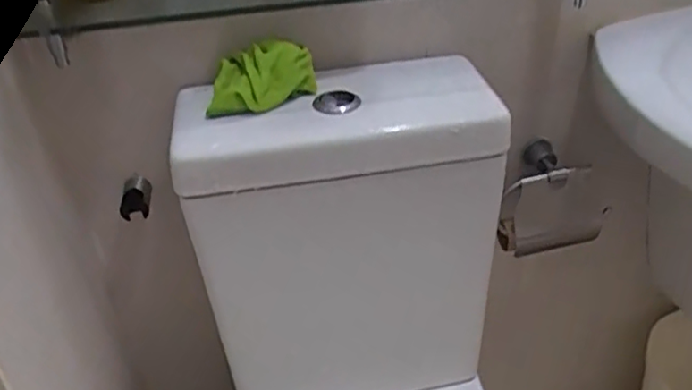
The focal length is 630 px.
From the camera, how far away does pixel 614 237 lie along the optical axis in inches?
32.93

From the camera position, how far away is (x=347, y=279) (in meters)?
0.748

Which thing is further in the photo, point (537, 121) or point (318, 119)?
point (537, 121)

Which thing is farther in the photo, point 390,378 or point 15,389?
point 390,378

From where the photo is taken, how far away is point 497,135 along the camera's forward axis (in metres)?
0.602

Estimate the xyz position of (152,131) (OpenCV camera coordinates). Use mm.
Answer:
(-219, -72, 718)

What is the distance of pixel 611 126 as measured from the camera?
0.665 m

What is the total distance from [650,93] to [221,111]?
20.78 inches

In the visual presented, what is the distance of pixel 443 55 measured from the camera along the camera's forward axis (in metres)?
0.715

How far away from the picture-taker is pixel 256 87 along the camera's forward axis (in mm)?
614

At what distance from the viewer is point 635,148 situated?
2.186 feet

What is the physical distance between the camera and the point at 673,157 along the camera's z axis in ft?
1.995

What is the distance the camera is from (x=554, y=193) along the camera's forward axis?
0.795 meters

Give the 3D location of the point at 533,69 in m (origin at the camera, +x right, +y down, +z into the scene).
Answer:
(0.210, -0.141, 0.712)

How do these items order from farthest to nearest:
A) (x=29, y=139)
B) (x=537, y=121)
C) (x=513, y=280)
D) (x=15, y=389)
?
(x=513, y=280) > (x=537, y=121) > (x=29, y=139) > (x=15, y=389)

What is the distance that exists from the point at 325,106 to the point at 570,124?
0.305 metres

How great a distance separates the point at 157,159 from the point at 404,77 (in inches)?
11.71

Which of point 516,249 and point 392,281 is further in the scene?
point 516,249

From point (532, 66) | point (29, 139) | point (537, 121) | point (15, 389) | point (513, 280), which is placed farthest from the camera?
point (513, 280)

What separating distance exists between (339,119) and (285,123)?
0.053 m

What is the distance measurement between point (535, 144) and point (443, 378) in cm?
32.1

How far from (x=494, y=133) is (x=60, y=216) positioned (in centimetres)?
46.0

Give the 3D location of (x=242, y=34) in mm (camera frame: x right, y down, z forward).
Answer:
(-104, -162, 641)
